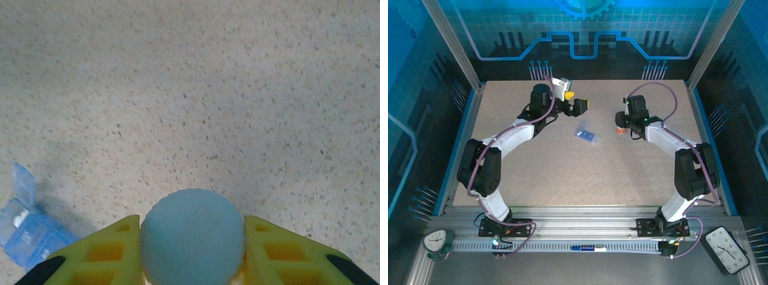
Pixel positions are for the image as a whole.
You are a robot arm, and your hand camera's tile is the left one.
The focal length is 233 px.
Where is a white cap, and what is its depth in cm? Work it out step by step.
Location: (191, 234)
Edge pixels: (140, 236), (244, 236)
Size in pixels = 244 - 140 = 104 px
Real size ≈ 3.4 cm
Distance from the camera = focal length · real size / size in pixels = 233 · 3.4 / 104 = 7.6 cm
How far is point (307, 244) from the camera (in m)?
0.068
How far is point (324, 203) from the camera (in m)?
0.194
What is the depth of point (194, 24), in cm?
27.7
